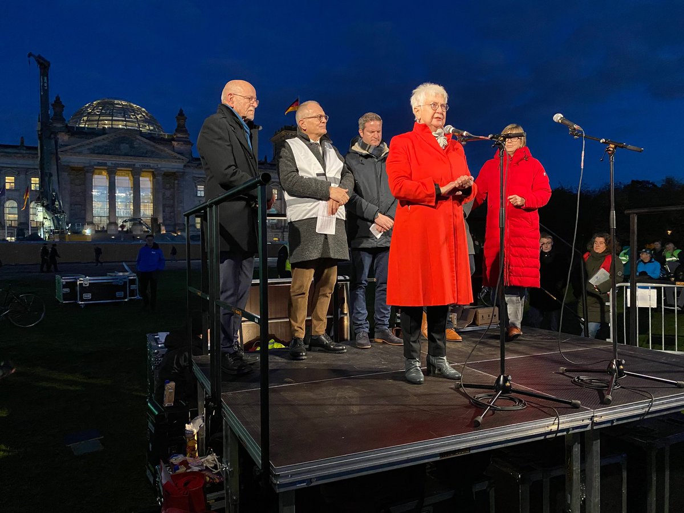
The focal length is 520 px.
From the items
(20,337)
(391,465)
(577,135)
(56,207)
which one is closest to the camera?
(391,465)

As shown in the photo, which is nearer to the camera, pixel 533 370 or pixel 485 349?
pixel 533 370

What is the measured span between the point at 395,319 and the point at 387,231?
247 centimetres

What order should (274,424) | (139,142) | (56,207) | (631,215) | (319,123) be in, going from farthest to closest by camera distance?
1. (139,142)
2. (56,207)
3. (631,215)
4. (319,123)
5. (274,424)

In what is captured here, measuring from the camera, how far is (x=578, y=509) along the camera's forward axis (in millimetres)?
3184

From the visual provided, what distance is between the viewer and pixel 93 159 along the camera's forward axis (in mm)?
74062

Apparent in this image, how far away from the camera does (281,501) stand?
246 centimetres

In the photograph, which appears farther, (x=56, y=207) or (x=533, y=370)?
(x=56, y=207)

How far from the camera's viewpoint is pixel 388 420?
3014mm

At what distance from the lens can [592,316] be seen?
7.92 meters

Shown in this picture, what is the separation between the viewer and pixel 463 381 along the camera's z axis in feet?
12.6

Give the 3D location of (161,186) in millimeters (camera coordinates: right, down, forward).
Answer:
(-27659, -10671, 79000)

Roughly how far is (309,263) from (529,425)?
2.38m

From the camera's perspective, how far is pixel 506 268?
5.28m

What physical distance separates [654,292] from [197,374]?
7118 millimetres

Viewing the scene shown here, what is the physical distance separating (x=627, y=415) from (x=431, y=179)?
200 centimetres

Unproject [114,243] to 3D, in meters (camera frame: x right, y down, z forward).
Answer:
(-18.32, -1.03, 41.69)

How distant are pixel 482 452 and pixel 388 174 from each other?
80.8 inches

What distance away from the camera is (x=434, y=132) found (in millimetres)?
3859

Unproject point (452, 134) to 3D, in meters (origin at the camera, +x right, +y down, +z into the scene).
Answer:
(0.75, -0.82, 3.50)

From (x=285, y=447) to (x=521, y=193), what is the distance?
3755 millimetres

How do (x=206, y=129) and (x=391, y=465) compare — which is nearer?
(x=391, y=465)

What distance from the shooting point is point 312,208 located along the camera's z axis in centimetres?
459
